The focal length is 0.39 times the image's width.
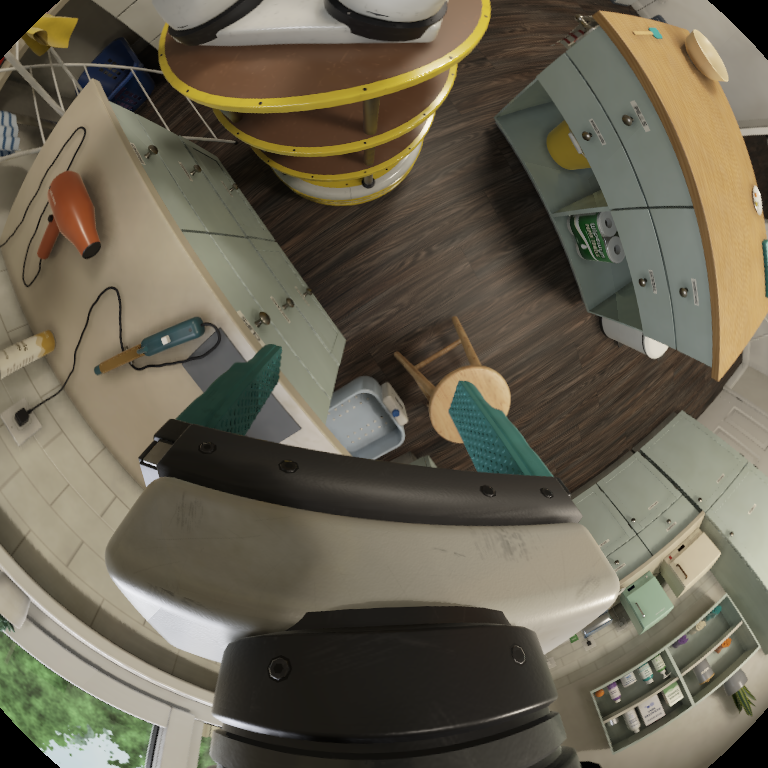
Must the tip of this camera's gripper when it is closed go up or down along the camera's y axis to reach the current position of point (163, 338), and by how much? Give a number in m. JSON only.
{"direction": "up", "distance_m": 0.070}

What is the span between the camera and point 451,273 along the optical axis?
1232 mm

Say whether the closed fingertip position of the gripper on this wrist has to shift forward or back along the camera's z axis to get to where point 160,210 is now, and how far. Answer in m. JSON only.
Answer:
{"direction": "forward", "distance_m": 0.155}

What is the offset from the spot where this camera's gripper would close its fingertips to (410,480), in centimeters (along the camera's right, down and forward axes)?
(1.6, 2.6, -11.4)

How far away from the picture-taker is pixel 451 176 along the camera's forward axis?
1058 mm

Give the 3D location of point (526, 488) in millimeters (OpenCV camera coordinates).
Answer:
(41, 30, 76)

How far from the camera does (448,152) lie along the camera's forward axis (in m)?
1.011

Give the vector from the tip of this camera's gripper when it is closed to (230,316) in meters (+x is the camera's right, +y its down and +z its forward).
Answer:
(-0.231, -0.103, 0.238)

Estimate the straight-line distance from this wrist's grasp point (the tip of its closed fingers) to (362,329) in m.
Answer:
1.154

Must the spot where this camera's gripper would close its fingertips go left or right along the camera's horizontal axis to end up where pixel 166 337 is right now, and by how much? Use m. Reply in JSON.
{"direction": "left", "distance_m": 0.333}

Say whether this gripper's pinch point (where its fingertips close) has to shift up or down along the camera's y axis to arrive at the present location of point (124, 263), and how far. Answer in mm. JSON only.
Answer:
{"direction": "up", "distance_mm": 210}

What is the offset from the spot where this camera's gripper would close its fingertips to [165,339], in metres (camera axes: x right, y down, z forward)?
(-0.334, -0.068, 0.201)

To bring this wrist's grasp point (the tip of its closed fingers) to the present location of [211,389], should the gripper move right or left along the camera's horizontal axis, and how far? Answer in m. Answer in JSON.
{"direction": "left", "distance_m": 0.060}

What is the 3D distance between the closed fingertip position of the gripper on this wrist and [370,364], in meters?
1.197

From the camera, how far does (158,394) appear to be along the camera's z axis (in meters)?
0.465

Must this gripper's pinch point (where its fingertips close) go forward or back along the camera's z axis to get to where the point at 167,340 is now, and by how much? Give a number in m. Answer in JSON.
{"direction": "forward", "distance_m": 0.204}

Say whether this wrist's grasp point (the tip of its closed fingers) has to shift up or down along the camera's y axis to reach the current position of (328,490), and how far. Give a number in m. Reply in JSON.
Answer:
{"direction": "down", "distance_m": 0.025}
